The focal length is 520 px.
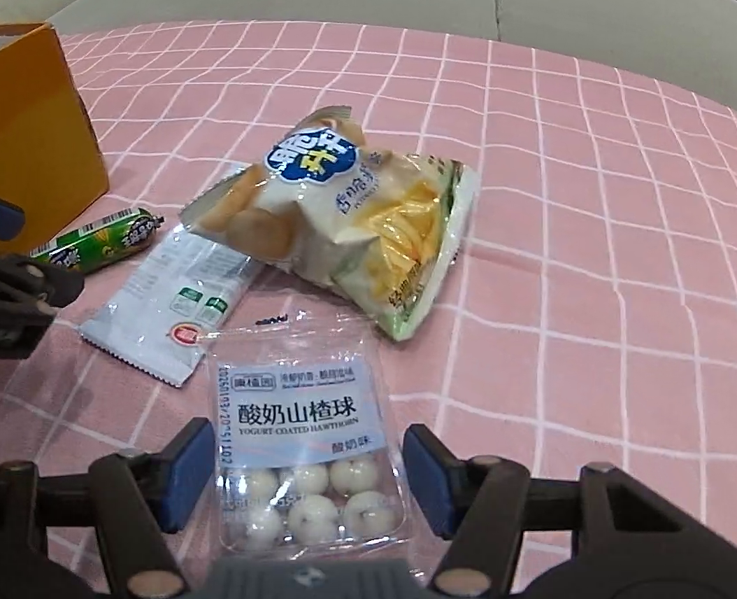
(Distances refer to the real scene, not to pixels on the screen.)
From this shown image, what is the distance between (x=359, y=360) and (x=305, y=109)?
0.237 meters

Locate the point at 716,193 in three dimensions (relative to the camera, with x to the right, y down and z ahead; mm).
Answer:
(233, -70, 287)

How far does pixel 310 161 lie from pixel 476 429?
12.0 cm

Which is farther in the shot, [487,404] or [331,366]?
[487,404]

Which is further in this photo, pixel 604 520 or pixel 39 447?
pixel 39 447

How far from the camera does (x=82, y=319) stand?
0.731ft

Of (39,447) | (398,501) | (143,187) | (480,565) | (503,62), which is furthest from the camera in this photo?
(503,62)

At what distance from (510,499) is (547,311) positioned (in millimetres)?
156

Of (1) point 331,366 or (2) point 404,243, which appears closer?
(1) point 331,366

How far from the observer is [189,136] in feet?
1.061

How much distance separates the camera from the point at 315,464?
13.6 centimetres

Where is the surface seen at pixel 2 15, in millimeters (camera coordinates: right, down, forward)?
(-593, -485, 619)

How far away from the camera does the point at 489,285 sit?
0.762 ft

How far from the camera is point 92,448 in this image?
0.180 metres

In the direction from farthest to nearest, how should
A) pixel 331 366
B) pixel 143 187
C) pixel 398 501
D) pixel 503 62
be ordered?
pixel 503 62 → pixel 143 187 → pixel 331 366 → pixel 398 501

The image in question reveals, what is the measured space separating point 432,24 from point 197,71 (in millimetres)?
239

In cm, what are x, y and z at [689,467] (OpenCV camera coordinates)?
(12.9, 6.4, 17.2)

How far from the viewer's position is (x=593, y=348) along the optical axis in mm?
210

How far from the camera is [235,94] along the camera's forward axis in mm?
361

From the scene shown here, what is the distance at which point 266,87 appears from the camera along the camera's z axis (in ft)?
1.203

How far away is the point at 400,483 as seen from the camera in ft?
0.444

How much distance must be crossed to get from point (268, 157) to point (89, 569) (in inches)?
6.80

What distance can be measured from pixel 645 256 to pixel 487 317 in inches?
4.03
